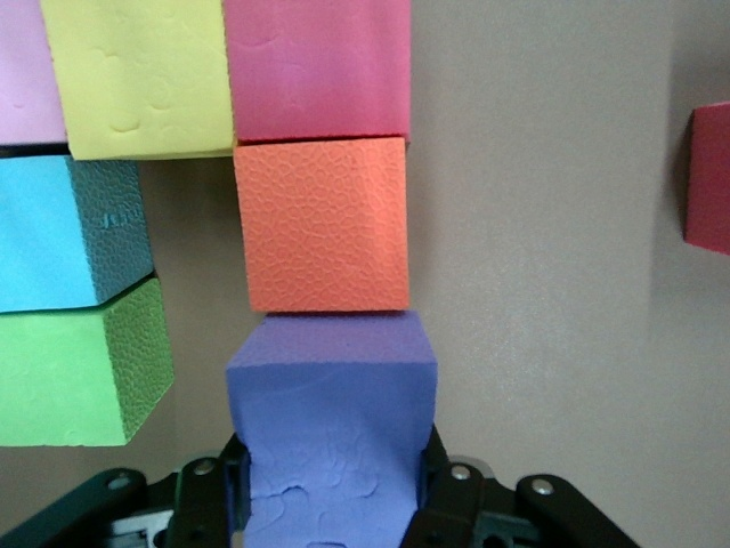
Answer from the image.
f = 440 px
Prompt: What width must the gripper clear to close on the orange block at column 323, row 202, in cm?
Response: Roughly 5.7 cm.

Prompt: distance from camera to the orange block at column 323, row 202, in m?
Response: Close to 0.151 m.

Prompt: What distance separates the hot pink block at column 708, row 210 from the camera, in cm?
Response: I'd estimate 18.2 cm.

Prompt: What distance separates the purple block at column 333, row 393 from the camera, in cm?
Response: The purple block at column 333, row 393 sits about 12.0 cm away.

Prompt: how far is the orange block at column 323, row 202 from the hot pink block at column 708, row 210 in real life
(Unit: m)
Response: Roughly 0.160 m in a straight line.

